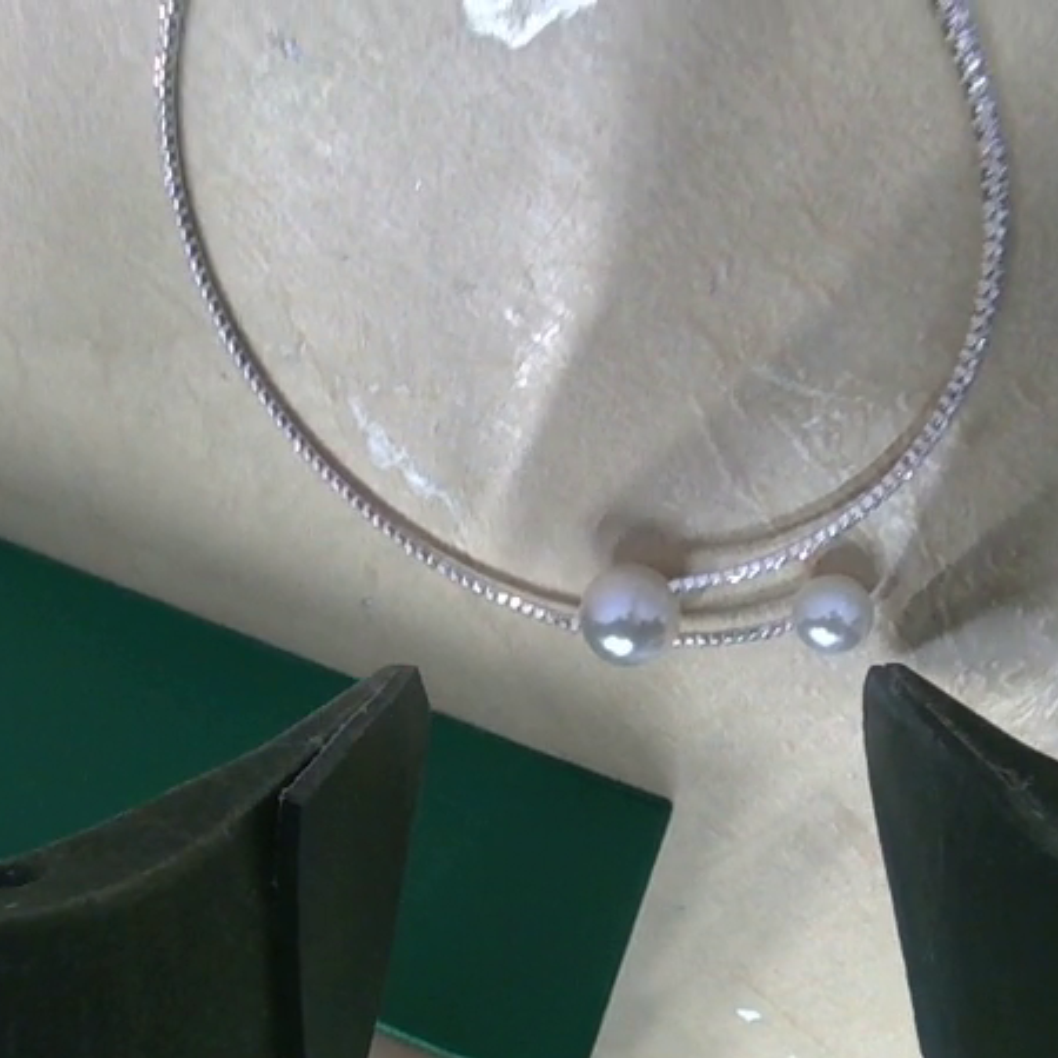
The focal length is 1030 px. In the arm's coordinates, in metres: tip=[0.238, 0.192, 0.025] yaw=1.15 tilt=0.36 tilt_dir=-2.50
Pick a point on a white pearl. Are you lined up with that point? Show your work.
White pearl: at (631, 612)
Spot straight below the gripper: (653, 661)
Error right in the picture ≈ -0.004 m
Error up in the picture ≈ 0.008 m
Picture right, in the arm's axes = (cos(yaw), sin(yaw)) = (cos(1.15), sin(1.15)) = (0.408, 0.913)
Picture up, in the arm's axes = (-sin(yaw), cos(yaw)) = (-0.913, 0.408)
Move = error right × picture right + error up × picture up = -0.004 × (0.408, 0.913) + 0.008 × (-0.913, 0.408) = (-0.009, 0.000) m
Goal = tip + move = (0.238, 0.192) + (-0.009, 0.000) = (0.229, 0.192) m
Length of the move = √((-0.009)² + 0.000²) = 0.009 m
Lined up (within 0.02 m)? 0.009 < 0.02, so yes
